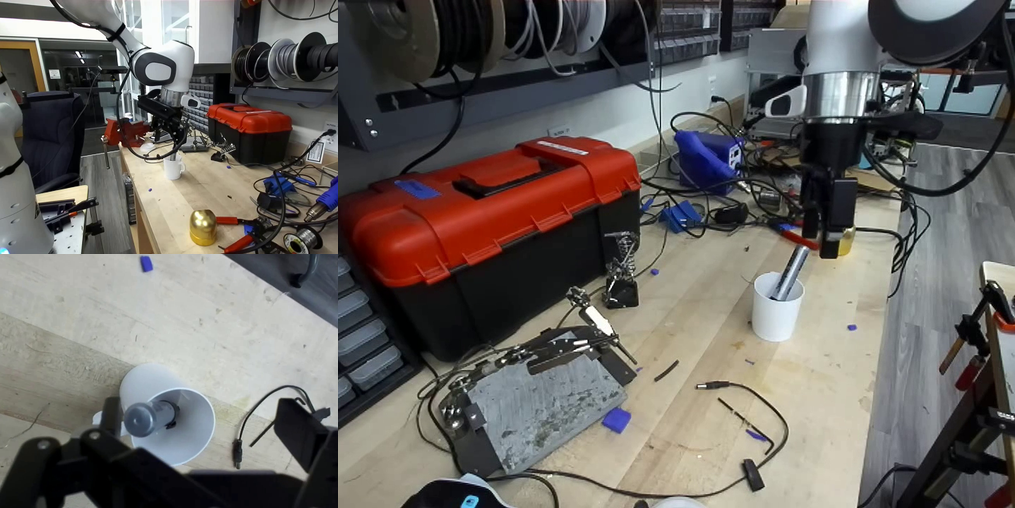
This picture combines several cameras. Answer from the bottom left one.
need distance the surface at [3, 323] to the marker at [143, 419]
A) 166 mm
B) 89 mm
A) 166 mm
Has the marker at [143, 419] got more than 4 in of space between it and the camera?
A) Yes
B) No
A) Yes
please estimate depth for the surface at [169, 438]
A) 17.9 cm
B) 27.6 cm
B) 27.6 cm
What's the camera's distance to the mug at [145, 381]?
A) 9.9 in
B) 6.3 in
A) 9.9 in
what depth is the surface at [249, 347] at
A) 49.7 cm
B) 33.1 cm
B) 33.1 cm
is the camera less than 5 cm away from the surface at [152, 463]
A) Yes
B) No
B) No
